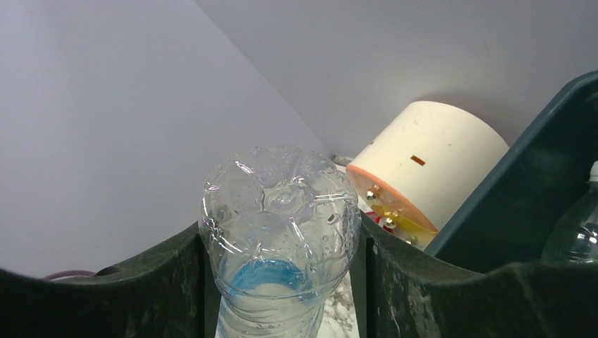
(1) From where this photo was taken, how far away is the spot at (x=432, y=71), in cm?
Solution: Roughly 47.2 centimetres.
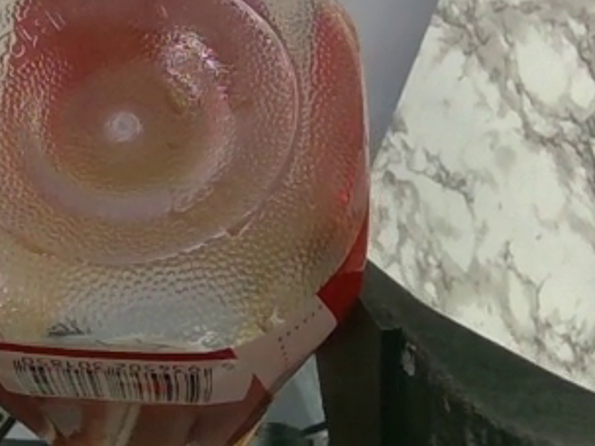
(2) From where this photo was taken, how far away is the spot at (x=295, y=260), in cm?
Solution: Roughly 10.3 centimetres.
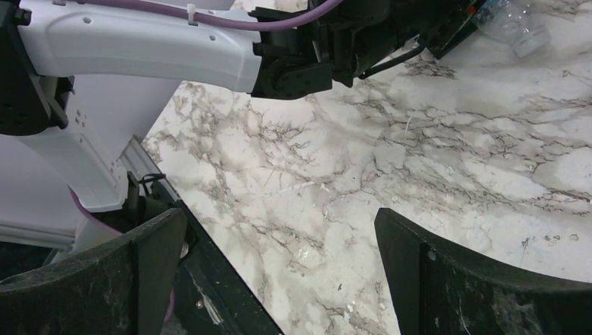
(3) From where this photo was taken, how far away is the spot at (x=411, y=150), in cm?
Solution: Roughly 39.8 centimetres.
